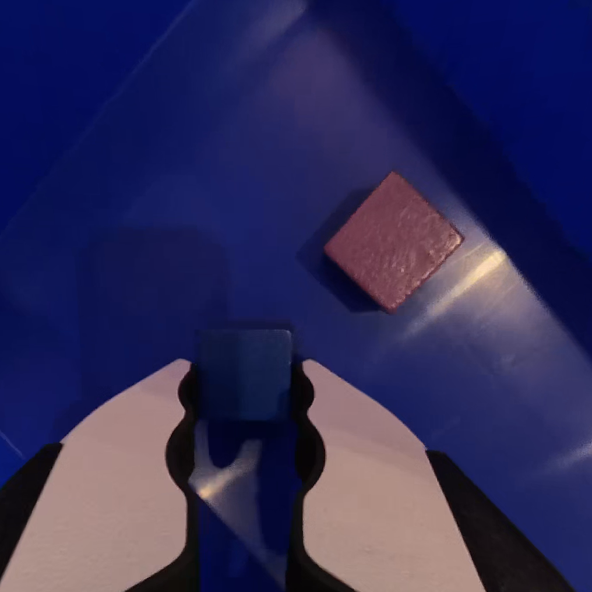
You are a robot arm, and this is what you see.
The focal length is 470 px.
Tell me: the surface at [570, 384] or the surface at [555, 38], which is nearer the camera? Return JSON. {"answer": "surface at [555, 38]"}
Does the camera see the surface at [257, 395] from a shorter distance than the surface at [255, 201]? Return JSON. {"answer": true}
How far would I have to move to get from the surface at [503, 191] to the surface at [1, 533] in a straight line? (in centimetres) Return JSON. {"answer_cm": 14.7}
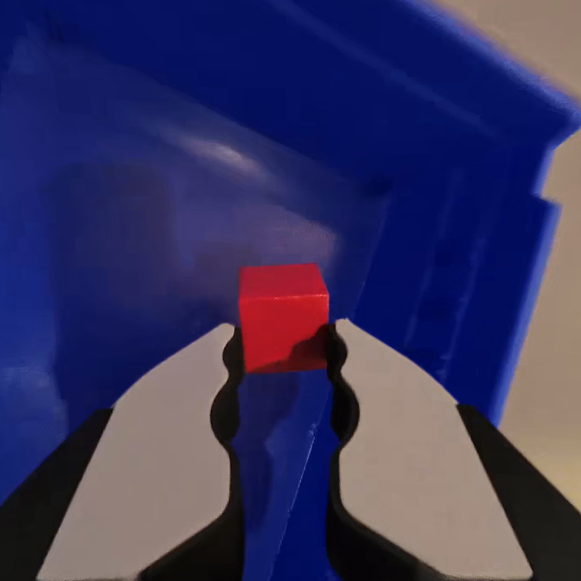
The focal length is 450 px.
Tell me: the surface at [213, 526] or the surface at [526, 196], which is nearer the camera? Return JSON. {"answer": "surface at [213, 526]"}
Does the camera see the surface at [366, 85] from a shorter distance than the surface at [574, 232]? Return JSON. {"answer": true}
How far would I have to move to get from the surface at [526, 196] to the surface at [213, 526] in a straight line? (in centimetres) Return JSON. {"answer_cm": 15.9}
